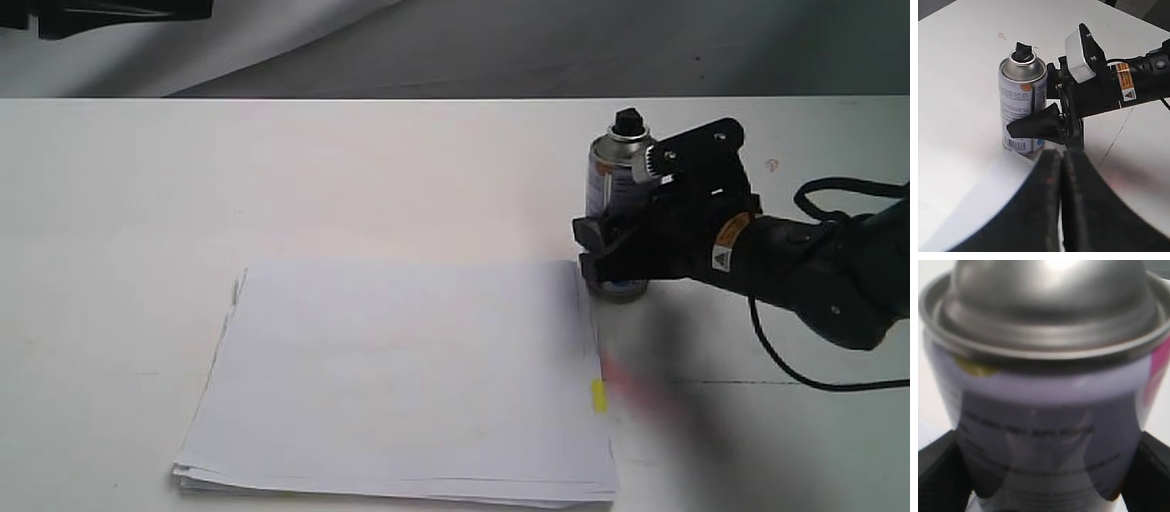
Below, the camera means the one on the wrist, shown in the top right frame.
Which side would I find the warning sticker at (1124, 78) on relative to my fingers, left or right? right
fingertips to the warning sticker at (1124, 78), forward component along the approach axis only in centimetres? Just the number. 29.5
